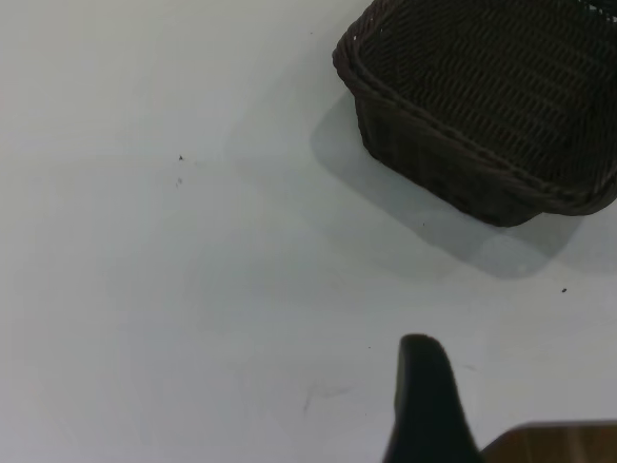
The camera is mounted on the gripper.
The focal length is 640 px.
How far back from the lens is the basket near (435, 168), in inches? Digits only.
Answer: 17.7
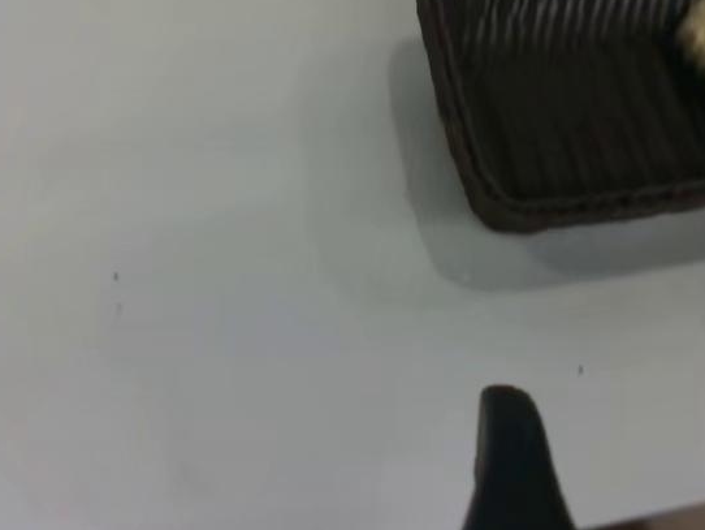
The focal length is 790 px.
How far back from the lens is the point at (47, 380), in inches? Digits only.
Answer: 19.0
